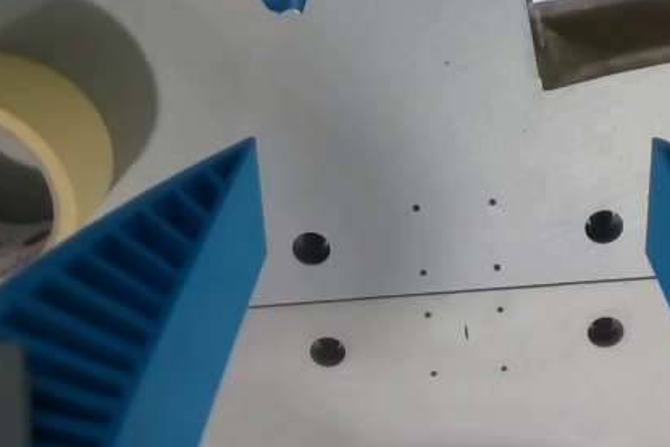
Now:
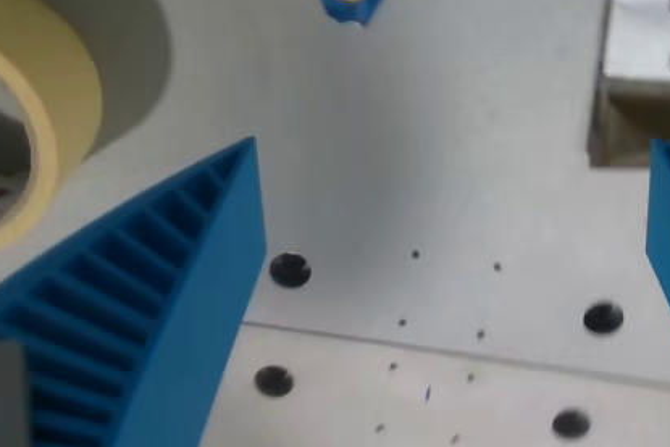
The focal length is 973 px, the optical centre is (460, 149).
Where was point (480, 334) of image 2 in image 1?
[496, 267]
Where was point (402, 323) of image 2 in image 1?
[424, 273]
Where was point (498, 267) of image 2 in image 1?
[493, 202]
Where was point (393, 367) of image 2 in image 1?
[428, 315]
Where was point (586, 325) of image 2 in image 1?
[590, 237]
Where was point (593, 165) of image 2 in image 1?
[547, 88]
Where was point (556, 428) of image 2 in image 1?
[592, 338]
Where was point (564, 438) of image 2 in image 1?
[601, 346]
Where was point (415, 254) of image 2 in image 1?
[416, 208]
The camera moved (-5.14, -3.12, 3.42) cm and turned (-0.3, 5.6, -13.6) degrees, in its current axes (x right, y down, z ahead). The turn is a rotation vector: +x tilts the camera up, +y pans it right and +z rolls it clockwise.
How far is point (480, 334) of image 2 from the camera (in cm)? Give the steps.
Same point in image 1: (496, 267)
Lens distortion: small
Corrected for the turn = (496, 267) rotated by (0.3, -5.6, 13.6) degrees = (373, 256)
Shift in x = 373 - 480 = -107 px
Pixels from centre = 373 - 460 = -87 px
Depth = (focal length * move right - pixels from centre * move ahead) / shift = (973 * (-5.14) - (-87) * 3.42) / (-107) = (-5001.22 - (-297.54)) / (-107) = -4703.68 / (-107) = 44.0 cm
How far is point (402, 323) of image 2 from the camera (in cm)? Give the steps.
Same point in image 1: (424, 273)
Lens distortion: small
Corrected for the turn = (424, 273) rotated by (0.3, -5.6, 13.6) degrees = (301, 246)
Shift in x = 301 - 402 = -101 px
Pixels from centre = 301 - 460 = -159 px
Depth = (focal length * move right - pixels from centre * move ahead) / shift = (973 * (-5.14) - (-159) * 3.42) / (-101) = (-5001.22 - (-543.78)) / (-101) = -4457.44 / (-101) = 44.1 cm
